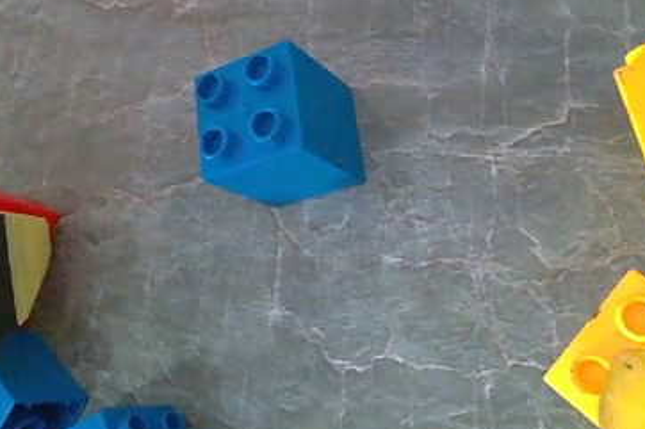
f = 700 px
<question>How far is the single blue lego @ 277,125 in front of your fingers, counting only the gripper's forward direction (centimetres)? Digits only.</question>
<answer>8.7</answer>
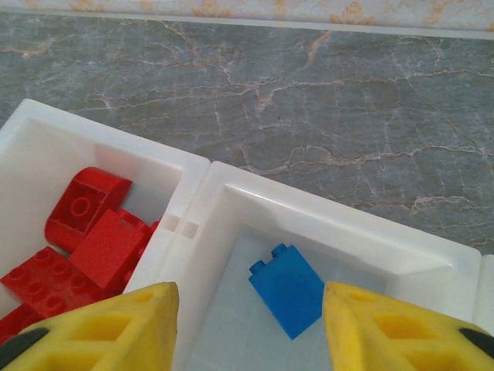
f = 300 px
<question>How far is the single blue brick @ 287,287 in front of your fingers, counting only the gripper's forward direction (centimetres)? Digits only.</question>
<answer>5.2</answer>
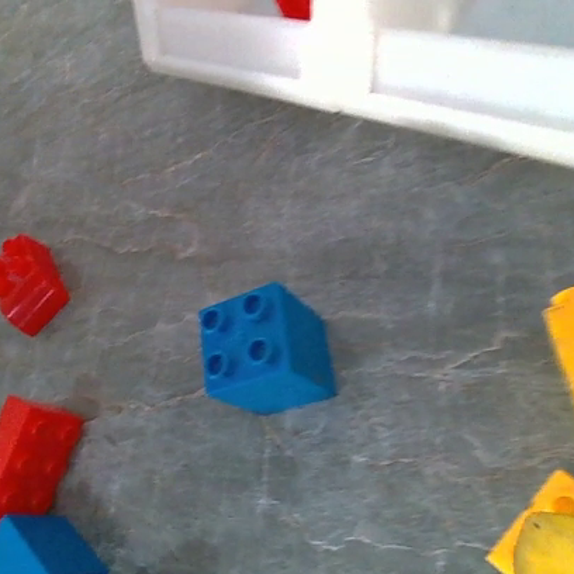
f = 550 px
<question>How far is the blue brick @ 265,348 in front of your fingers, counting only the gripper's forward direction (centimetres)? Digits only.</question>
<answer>8.5</answer>
